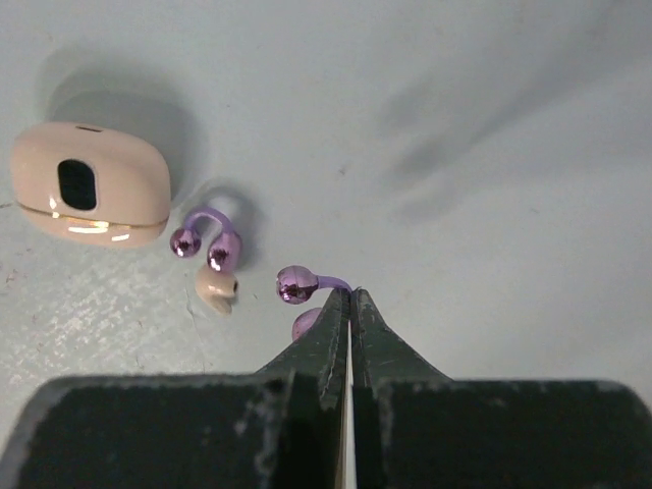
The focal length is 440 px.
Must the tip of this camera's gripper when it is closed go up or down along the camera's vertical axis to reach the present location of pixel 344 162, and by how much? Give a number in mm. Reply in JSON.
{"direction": "up", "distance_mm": 50}

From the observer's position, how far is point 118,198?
0.516ft

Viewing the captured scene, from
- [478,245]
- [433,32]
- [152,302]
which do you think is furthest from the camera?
[152,302]

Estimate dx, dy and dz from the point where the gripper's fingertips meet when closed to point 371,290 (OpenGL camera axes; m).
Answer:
(0.013, -0.004, -0.054)

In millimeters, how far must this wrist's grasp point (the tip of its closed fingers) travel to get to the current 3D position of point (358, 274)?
50

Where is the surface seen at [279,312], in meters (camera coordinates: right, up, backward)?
(-0.022, -0.033, -0.212)

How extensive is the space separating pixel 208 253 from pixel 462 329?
126 millimetres

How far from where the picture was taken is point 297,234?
189mm

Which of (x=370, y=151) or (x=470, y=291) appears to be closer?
(x=370, y=151)

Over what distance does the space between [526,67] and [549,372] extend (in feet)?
0.528

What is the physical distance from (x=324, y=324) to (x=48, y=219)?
118 mm

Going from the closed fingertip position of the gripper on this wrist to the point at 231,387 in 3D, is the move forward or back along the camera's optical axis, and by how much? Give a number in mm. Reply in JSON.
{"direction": "back", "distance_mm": 115}

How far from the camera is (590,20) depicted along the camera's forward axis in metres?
0.140

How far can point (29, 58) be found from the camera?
0.156 metres

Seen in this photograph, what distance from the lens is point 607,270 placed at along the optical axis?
0.192 meters

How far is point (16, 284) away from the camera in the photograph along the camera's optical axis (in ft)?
0.687

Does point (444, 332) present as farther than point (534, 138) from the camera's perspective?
Yes

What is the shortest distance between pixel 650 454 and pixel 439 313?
0.602ft

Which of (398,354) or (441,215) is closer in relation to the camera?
(398,354)

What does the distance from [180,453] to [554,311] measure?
0.700 feet

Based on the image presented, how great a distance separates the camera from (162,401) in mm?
34

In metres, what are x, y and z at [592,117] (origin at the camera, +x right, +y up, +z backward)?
(0.100, 0.047, -0.157)

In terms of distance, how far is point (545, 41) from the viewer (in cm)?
14.4

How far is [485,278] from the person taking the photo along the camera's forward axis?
19.7 cm

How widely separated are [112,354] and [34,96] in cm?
13.0

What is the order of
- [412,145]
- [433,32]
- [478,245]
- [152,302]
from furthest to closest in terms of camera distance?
[152,302]
[478,245]
[412,145]
[433,32]

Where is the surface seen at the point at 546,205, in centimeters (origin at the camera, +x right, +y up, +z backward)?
(9.2, 1.6, -17.7)
